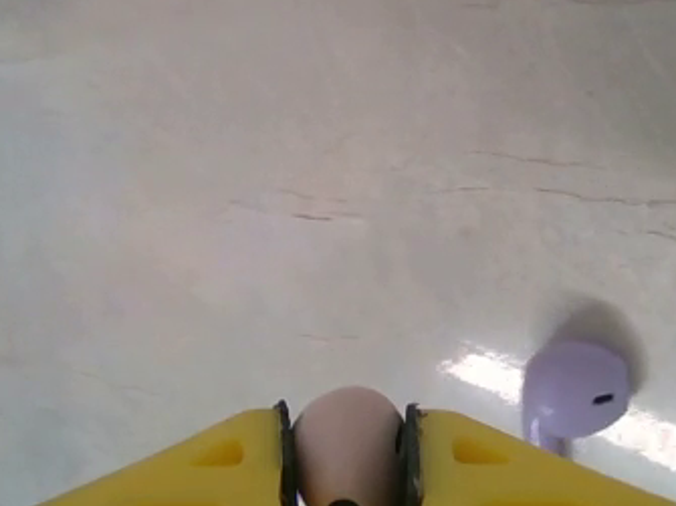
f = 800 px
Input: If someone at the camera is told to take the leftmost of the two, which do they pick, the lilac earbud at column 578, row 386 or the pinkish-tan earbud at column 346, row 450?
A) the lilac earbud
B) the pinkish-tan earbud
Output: B
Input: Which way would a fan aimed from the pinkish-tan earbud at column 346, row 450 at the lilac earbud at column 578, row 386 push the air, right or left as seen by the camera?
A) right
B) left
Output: A
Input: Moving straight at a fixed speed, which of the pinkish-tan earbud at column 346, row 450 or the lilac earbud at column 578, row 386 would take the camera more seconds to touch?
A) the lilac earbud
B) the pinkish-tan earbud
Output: A
